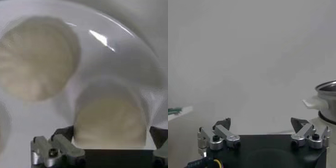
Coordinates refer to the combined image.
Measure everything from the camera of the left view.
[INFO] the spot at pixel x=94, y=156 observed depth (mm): 156
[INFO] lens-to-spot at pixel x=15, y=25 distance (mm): 219
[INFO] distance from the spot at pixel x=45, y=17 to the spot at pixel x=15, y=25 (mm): 33
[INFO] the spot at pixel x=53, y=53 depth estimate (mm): 199
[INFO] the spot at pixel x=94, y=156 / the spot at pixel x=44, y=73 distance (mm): 90
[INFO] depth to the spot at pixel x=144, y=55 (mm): 216
